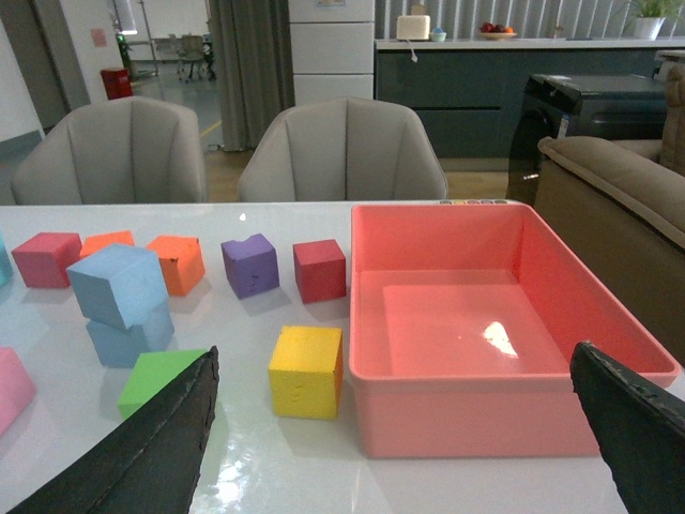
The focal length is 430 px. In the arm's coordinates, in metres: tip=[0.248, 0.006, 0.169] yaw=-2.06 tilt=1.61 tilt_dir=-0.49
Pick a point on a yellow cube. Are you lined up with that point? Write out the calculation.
Yellow cube: pixel (307, 371)
Spot straight below the gripper: below the picture
Offset right in the picture: about -0.044 m
Offset up in the picture: about 0.209 m
Picture right, in the arm's axes = (cos(yaw), sin(yaw)) = (cos(-2.06), sin(-2.06)) = (-0.470, -0.883)
Picture up, in the arm's axes = (-sin(yaw), cos(yaw)) = (0.883, -0.470)
Move = offset right * picture right + offset up * picture up = -0.044 * (-0.470, -0.883) + 0.209 * (0.883, -0.470) = (0.205, -0.059) m
Target = tip + move = (0.248, 0.006) + (0.205, -0.059) = (0.453, -0.053) m
Length of the move = sqrt(0.205^2 + (-0.059)^2) = 0.213 m
Lined up (within 0.02 m)? 0.213 >= 0.02, so no
